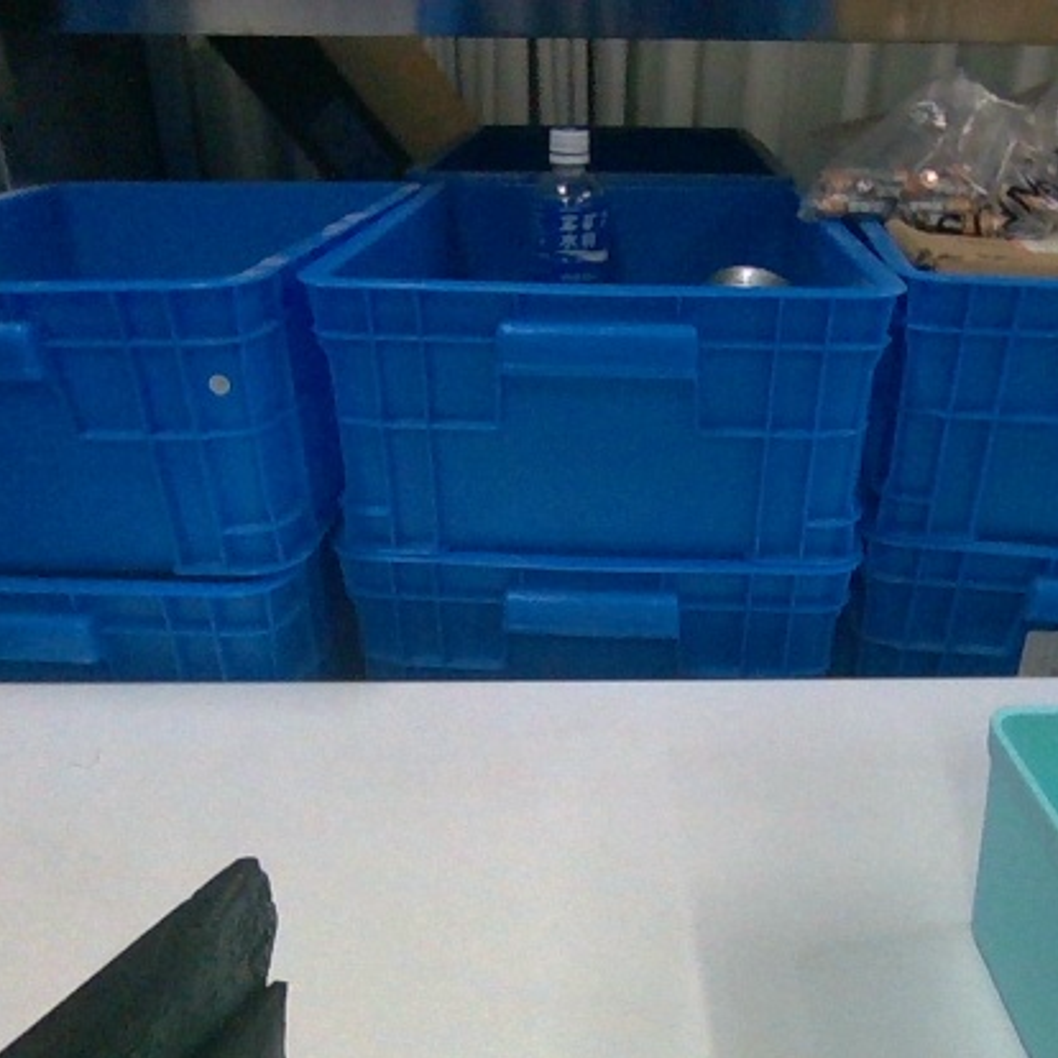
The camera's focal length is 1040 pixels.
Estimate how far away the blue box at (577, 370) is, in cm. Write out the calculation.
Real span ≈ 28.8 cm
Edge pixels: (333, 370), (872, 370)
Apparent span = 872 - 333 = 539 px
Depth = focal length * real span / apparent span = 1040 * 28.8 / 539 = 55.6 cm
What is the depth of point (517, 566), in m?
0.604
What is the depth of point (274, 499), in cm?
55.7
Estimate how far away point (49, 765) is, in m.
0.520
